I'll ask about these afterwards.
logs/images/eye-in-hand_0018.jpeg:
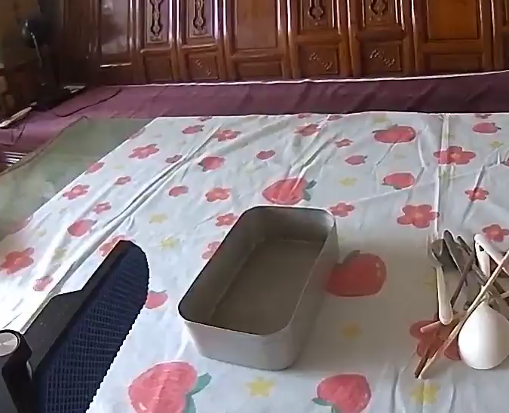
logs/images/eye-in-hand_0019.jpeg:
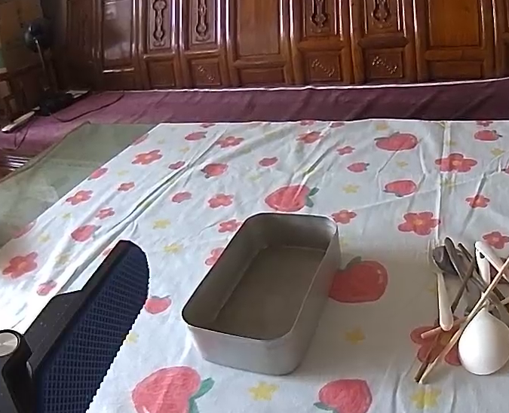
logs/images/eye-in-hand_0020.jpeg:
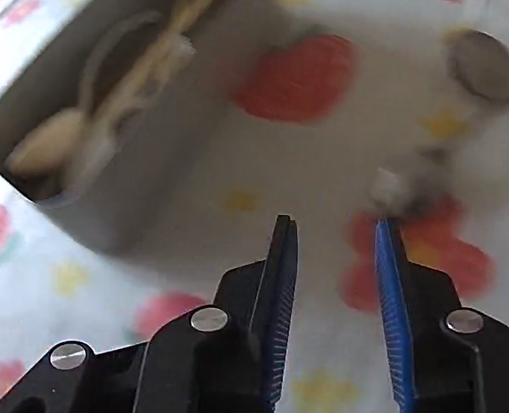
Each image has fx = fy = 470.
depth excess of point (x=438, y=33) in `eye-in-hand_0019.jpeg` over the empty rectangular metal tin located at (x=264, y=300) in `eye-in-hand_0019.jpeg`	0.807 meters
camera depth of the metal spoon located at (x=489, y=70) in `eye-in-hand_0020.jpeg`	0.223 meters
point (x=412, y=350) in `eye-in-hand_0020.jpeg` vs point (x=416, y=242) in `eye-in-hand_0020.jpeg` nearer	Point (x=412, y=350) in `eye-in-hand_0020.jpeg`
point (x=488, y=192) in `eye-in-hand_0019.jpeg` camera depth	0.620 meters
